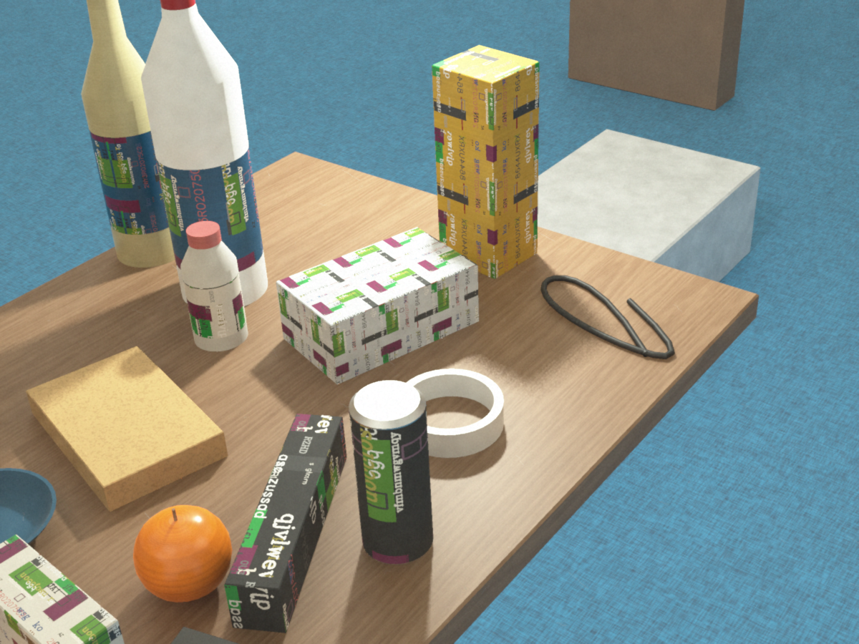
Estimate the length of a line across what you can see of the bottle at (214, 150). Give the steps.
True size ≈ 8.6 cm
Opposite edges: (156, 159), (249, 146)
Size in the image = √((249 − 156)² + (159 − 146)²) = 94 px
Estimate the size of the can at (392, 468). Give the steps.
True size ≈ 13.8 cm
Opposite edges: (384, 380), (401, 564)
Size in the image = √((401 − 384)² + (564 − 380)²) = 185 px
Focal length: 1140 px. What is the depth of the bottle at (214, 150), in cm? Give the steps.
Distance from the camera = focal length × true size ÷ size in the image = 1140 × 8.6 ÷ 94 = 104.3 cm
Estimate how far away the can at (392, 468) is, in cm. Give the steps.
Distance from the camera = focal length × true size ÷ size in the image = 1140 × 13.8 ÷ 185 = 85.0 cm
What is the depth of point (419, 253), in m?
1.086
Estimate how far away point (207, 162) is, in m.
1.050
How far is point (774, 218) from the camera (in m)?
2.719
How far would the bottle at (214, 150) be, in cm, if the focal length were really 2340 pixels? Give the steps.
Distance from the camera = focal length × true size ÷ size in the image = 2340 × 8.6 ÷ 94 = 214.1 cm
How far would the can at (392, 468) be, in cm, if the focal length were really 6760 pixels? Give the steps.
Distance from the camera = focal length × true size ÷ size in the image = 6760 × 13.8 ÷ 185 = 504.3 cm
